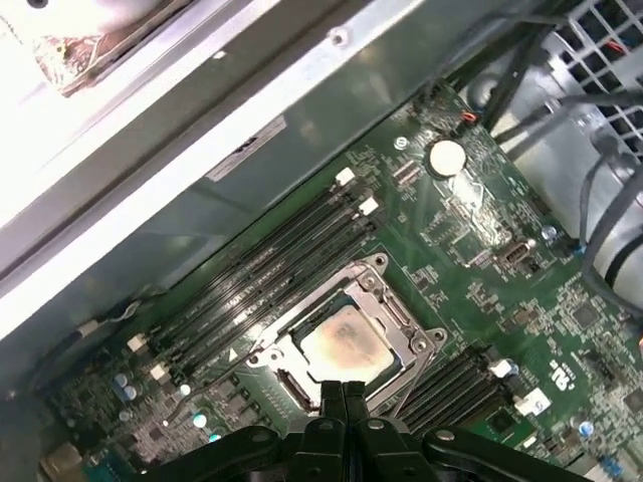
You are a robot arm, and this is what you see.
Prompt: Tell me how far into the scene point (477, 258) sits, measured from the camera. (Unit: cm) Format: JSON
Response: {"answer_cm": 23.2}

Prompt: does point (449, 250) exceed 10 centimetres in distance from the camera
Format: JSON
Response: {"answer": true}

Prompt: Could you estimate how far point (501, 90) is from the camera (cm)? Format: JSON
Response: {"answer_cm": 23.8}

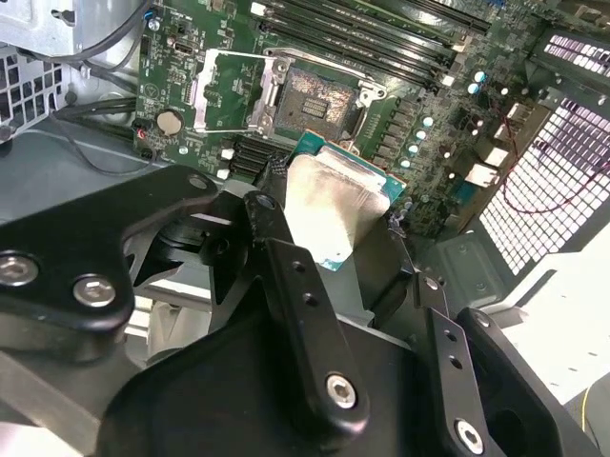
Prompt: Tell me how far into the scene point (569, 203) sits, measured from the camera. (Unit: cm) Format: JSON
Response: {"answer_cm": 23.8}

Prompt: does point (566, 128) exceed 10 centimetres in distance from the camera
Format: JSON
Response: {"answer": true}

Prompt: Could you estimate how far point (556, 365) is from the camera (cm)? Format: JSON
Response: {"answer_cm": 51.4}

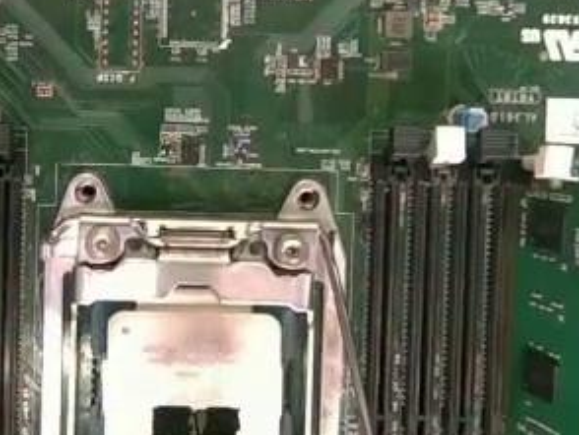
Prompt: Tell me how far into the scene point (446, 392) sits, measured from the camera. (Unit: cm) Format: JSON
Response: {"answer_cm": 21.0}

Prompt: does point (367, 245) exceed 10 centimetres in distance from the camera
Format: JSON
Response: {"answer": true}

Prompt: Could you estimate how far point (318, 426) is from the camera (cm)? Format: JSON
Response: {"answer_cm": 20.7}

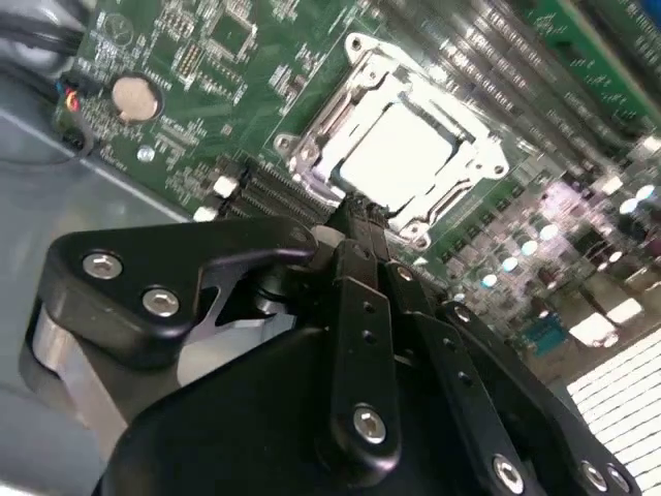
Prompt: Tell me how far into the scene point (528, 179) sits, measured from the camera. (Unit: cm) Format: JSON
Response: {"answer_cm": 20.9}

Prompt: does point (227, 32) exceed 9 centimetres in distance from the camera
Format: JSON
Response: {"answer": true}

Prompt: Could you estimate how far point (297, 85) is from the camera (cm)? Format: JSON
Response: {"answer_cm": 18.7}

